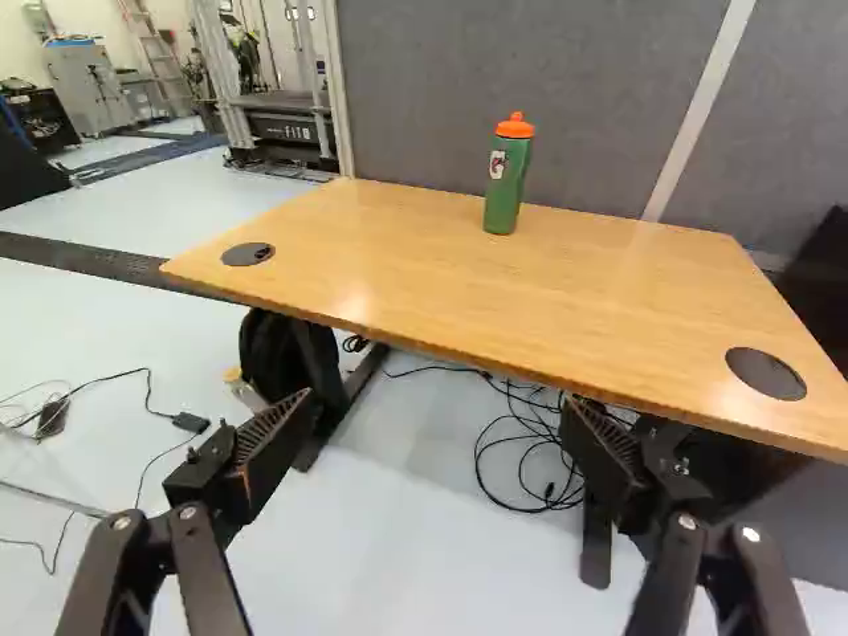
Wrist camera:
Reading this image like a line of Arabic text, which would you reach first, the orange cap near (514, 127) or the dark platform? Answer: the orange cap
From the camera's view, to catch the dark platform before it topples sideways into the green bottle near (506, 202), put the support on its left or right side? Answer: right
Does the orange cap near (514, 127) miss out on being the less distant of it and the dark platform from the lens? Answer: no
